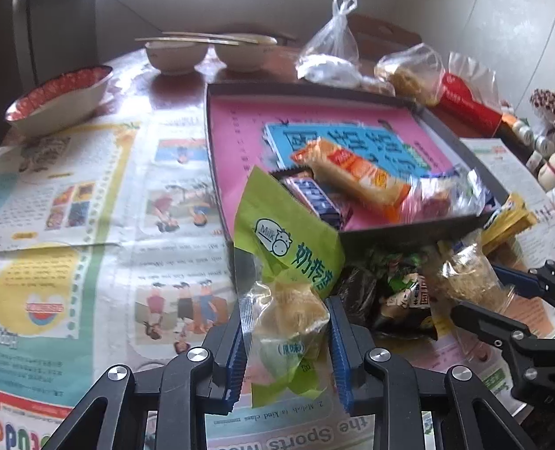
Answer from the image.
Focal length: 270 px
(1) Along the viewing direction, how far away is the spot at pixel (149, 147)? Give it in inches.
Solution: roughly 9.6 in
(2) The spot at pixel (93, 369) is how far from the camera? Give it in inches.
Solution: roughly 4.4 in
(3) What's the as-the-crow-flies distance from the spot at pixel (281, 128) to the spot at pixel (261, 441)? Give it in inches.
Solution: roughly 10.7 in
